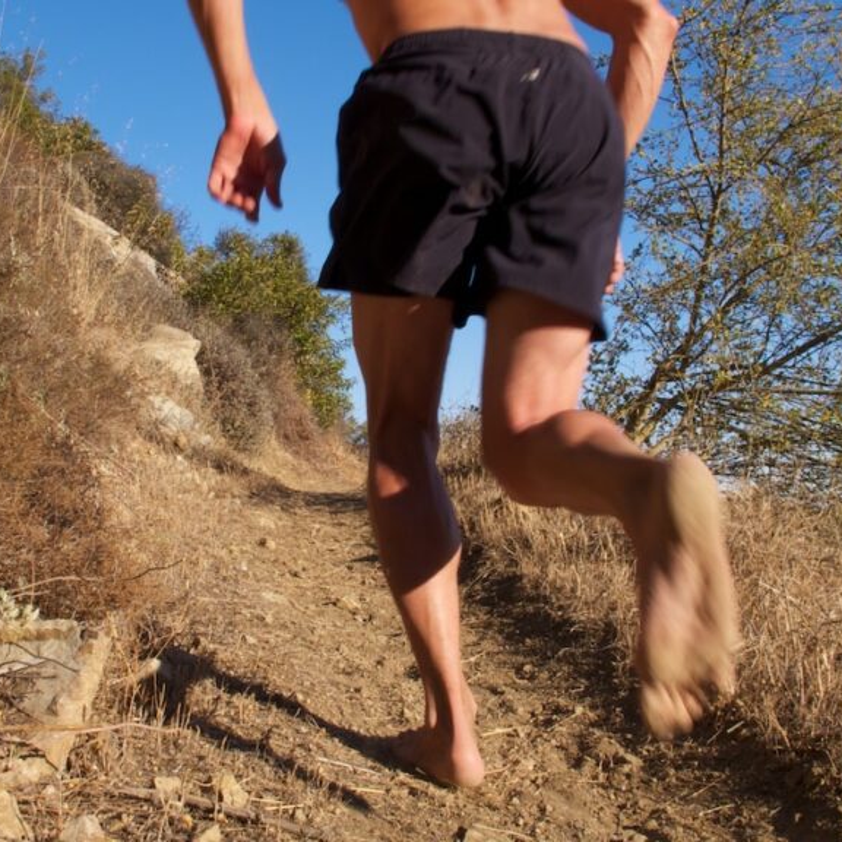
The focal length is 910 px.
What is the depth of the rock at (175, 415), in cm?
553.1
